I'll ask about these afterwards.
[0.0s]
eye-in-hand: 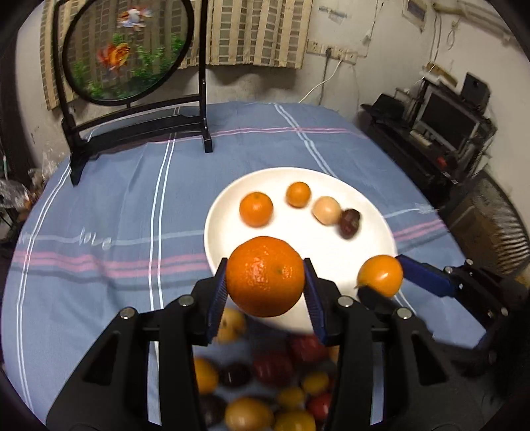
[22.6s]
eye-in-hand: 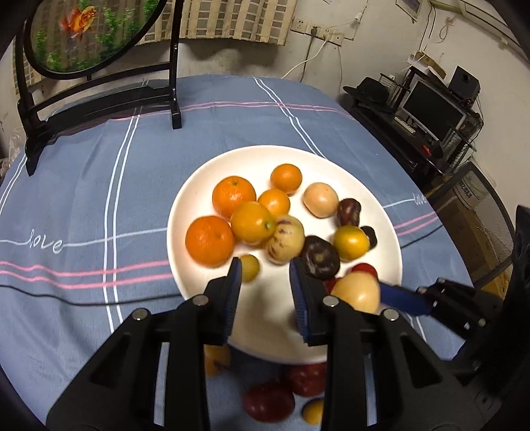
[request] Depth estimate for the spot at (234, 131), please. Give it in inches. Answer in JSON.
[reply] {"estimate_in": 12.6}
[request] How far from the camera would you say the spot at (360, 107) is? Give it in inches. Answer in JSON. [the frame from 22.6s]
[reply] {"estimate_in": 39.7}
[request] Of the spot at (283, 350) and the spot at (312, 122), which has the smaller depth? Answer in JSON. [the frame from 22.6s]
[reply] {"estimate": "spot at (283, 350)"}
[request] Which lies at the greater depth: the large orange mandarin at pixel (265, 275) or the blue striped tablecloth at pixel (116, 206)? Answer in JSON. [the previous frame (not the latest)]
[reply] {"estimate": "blue striped tablecloth"}
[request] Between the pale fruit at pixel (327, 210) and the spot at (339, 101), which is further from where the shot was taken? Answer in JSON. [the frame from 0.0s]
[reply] {"estimate": "spot at (339, 101)"}
